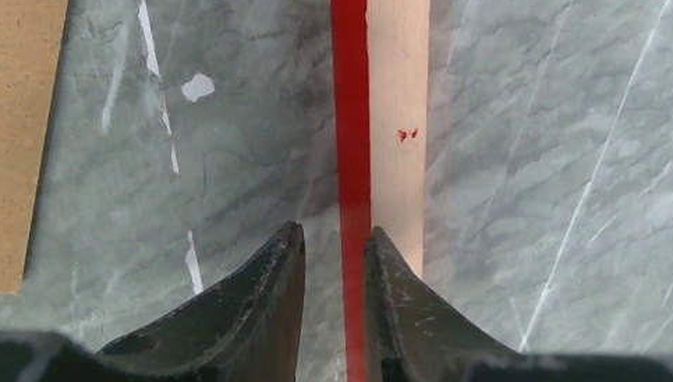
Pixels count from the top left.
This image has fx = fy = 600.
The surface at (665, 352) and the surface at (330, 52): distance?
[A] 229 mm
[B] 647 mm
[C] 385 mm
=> [A]
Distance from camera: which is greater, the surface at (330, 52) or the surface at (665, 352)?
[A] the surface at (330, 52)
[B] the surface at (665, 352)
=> [B]
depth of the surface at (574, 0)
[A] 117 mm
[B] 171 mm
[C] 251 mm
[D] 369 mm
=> [B]
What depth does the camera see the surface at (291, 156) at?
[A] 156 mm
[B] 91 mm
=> [A]
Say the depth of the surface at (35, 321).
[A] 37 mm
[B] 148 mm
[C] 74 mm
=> [B]
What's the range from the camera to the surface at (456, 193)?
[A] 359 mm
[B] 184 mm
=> [B]
